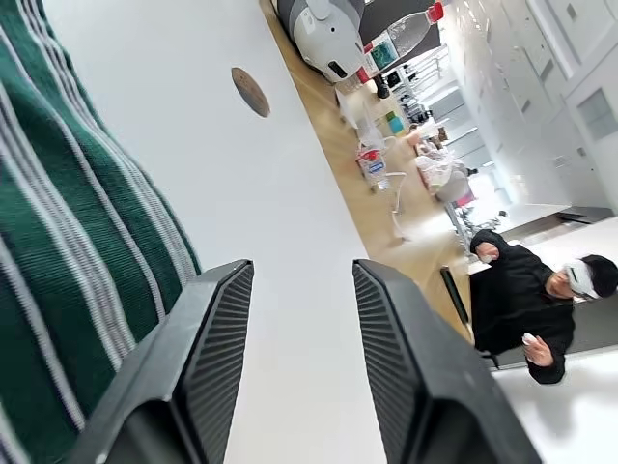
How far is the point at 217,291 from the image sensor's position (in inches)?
2.95

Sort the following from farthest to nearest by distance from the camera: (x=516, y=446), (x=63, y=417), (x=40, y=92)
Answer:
(x=40, y=92), (x=63, y=417), (x=516, y=446)

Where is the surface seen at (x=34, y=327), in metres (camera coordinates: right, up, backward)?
(-0.082, -0.023, -0.087)

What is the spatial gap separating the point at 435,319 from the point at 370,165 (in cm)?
49.0

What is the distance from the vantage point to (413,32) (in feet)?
1.980

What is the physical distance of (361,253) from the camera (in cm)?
35.8

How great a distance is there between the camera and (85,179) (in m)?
0.116

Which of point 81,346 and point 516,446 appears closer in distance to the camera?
point 516,446

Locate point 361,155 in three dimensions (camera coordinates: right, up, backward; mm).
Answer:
(96, 166, -516)

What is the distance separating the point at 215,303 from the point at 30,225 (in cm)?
7.4

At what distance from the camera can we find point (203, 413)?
60mm

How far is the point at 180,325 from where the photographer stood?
0.065m

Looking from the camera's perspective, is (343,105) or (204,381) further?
(343,105)

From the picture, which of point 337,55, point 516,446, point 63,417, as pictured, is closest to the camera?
point 516,446

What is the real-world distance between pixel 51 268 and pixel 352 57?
51.3cm

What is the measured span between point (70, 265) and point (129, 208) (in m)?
0.035

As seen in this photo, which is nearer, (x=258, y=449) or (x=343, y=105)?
(x=258, y=449)

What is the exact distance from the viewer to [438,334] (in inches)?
2.44

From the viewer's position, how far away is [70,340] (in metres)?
0.094

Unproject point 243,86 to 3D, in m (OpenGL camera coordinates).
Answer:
(-0.059, 0.152, -0.274)

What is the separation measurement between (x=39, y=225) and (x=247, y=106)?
0.212 meters

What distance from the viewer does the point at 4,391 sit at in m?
0.078

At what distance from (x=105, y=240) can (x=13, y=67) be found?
0.251 ft
